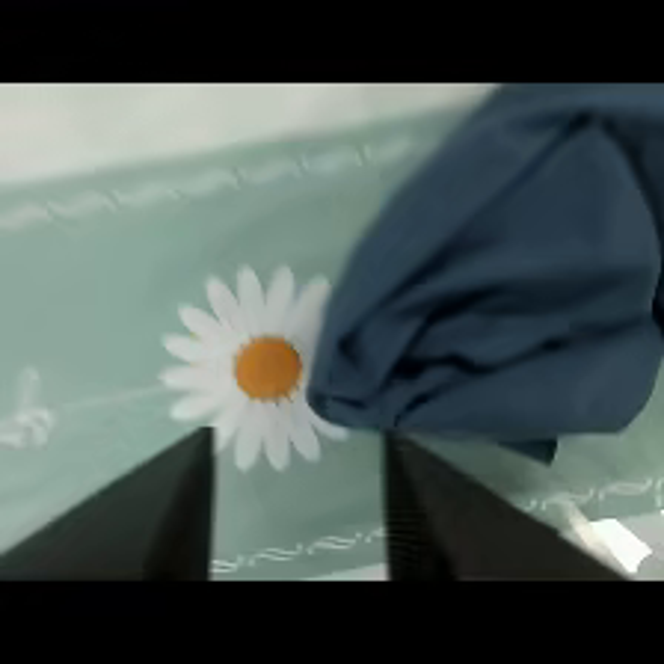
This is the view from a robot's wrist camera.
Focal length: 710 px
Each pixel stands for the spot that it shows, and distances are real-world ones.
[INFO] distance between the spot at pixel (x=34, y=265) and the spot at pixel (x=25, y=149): 63 millimeters
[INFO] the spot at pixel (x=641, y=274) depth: 387 millimeters
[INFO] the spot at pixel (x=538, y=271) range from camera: 386 millimeters
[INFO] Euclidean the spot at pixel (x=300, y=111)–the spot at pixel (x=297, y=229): 65 millimeters
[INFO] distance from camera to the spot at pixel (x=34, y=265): 388 millimeters
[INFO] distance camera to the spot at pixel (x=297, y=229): 393 millimeters
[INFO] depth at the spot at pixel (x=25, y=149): 386 millimeters
